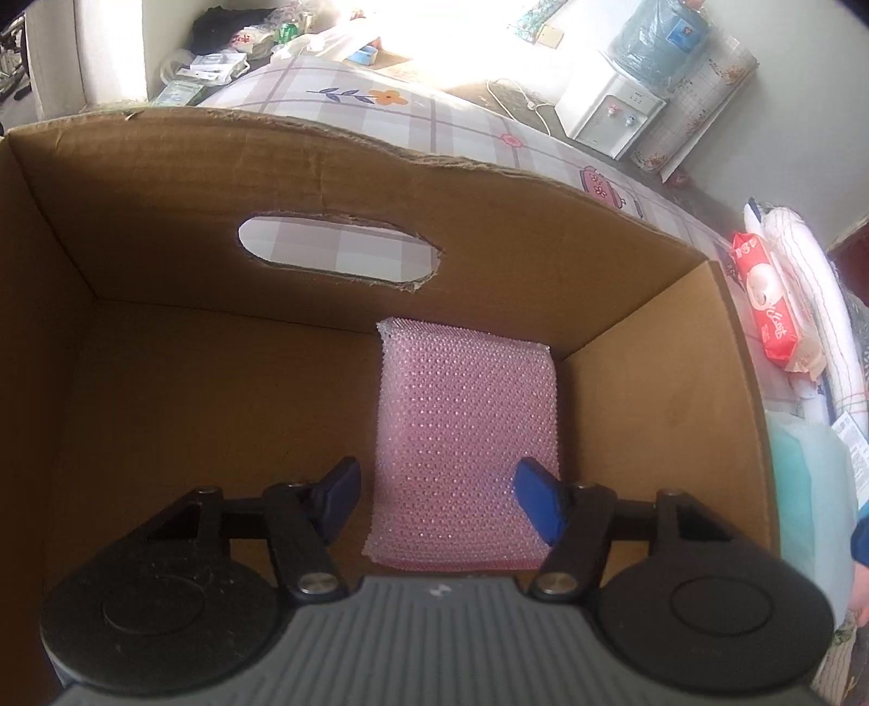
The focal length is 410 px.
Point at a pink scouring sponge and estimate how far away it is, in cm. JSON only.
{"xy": [467, 451], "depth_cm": 16.6}
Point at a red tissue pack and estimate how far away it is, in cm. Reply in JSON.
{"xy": [766, 304], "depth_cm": 34.6}
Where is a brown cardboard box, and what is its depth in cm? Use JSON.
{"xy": [337, 180], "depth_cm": 11.5}
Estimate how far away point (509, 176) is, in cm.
11.5
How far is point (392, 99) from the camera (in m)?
0.300
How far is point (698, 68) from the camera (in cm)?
99.0
